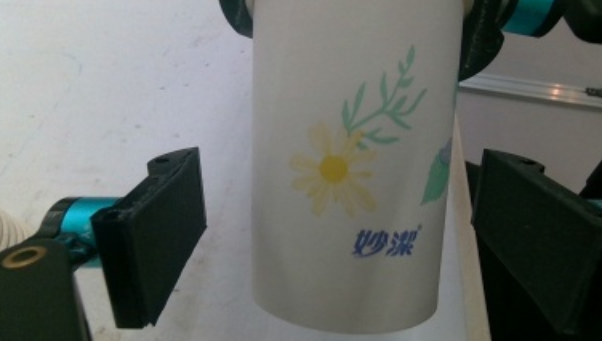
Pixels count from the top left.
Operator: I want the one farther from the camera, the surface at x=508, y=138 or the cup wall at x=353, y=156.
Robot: The surface at x=508, y=138
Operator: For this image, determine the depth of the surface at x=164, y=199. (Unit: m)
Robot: About 0.082 m
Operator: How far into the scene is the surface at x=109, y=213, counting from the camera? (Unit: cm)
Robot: About 6.9 cm
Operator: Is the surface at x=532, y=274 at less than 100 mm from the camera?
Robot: Yes
